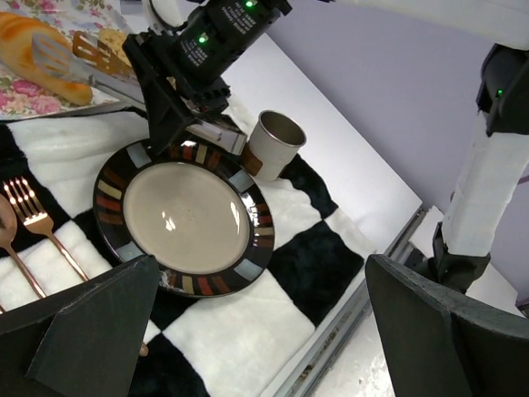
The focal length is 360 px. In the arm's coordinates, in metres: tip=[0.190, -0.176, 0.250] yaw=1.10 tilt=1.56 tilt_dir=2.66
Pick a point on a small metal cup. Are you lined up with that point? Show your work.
Small metal cup: pixel (276, 139)
Spot straight below the gripper: (136, 386)
Error right in the image ~ 0.099 m
Error up in the image ~ 0.310 m
Image right, in the arm's axes = (cos(yaw), sin(yaw)) = (cos(1.10), sin(1.10)) = (0.454, 0.891)
Image up, in the arm's axes = (-sin(yaw), cos(yaw)) = (-0.891, 0.454)
Move = error right * image right + error up * image up = 0.099 * (0.454, 0.891) + 0.310 * (-0.891, 0.454) = (-0.231, 0.229) m
New position = tip + move = (0.190, -0.176) + (-0.231, 0.229) = (-0.041, 0.053) m
Length of the move = sqrt((-0.231)**2 + 0.229**2) = 0.325 m
Lined up (within 0.02 m)? 0.325 >= 0.02, so no
